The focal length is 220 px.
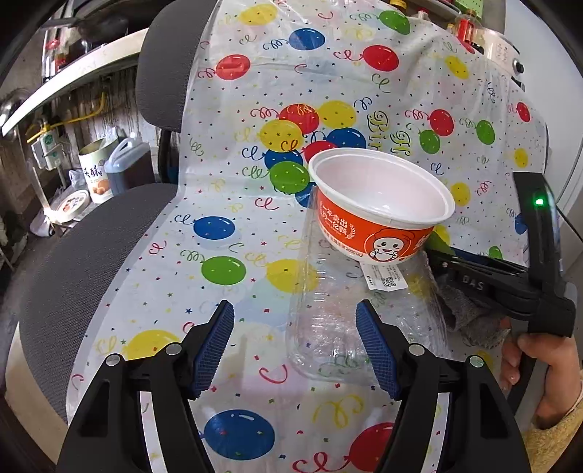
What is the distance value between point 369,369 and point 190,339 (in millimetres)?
126

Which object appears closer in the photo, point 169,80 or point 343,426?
point 343,426

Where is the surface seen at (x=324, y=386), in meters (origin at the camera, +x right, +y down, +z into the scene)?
(0.021, 0.095, 0.132)

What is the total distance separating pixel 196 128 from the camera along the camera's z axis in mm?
250

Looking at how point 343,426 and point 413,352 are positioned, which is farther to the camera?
point 343,426

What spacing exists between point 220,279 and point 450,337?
0.741ft

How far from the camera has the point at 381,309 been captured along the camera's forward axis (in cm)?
18.0

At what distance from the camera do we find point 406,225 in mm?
147

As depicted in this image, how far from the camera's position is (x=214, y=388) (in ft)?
0.409

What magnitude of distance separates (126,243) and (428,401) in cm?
28.3

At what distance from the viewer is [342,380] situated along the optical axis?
0.136 meters

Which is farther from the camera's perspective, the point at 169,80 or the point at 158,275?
the point at 169,80

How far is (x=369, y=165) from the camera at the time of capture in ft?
0.794

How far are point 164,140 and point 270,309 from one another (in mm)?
321

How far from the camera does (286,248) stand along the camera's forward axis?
23.4 centimetres

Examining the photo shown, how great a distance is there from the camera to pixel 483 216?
0.943 ft

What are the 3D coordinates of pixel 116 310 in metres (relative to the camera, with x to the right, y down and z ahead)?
(-0.157, 0.056, 0.147)
